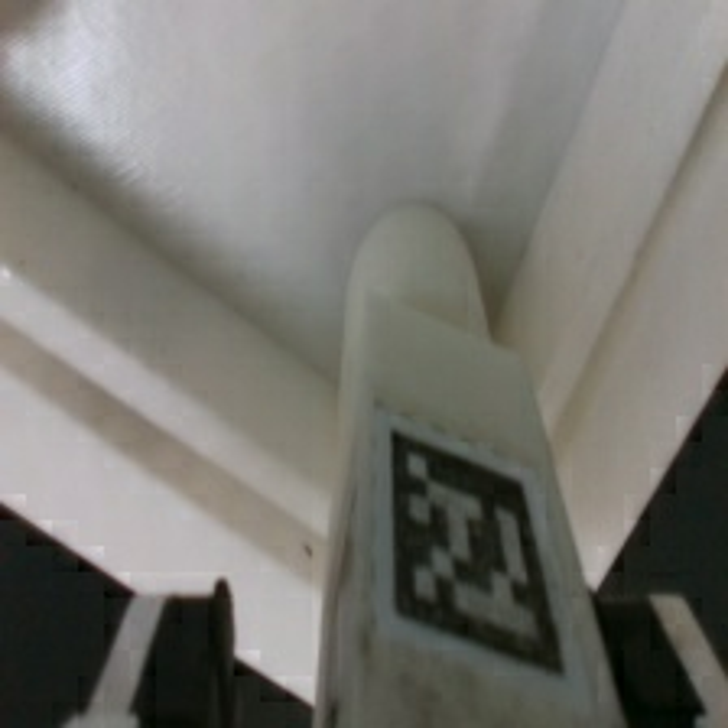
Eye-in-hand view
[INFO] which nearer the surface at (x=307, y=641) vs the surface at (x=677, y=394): the surface at (x=677, y=394)
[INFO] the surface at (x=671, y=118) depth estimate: 89 mm
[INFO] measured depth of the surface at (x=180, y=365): 110 mm
